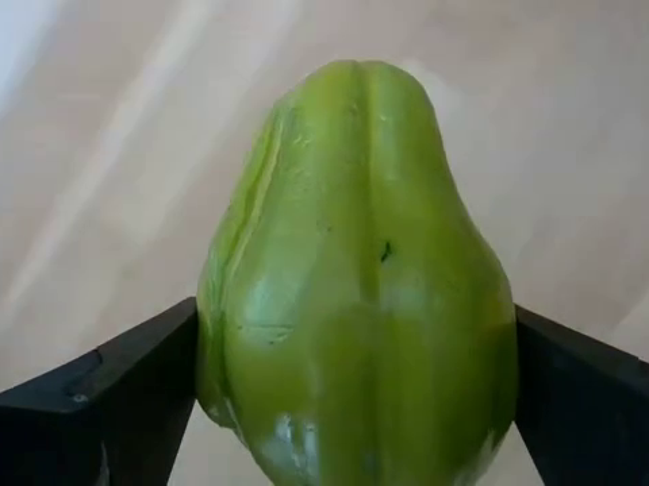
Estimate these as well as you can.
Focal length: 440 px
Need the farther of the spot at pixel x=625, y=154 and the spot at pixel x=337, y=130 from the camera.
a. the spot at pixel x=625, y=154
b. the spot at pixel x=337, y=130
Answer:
a
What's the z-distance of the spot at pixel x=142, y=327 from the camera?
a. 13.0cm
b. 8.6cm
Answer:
b
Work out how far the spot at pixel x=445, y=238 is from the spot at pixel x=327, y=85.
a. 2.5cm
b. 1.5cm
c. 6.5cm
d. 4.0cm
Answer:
d
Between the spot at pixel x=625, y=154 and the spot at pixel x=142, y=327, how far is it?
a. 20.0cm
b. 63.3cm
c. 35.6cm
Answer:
a
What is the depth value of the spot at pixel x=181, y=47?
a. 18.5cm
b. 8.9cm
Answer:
a
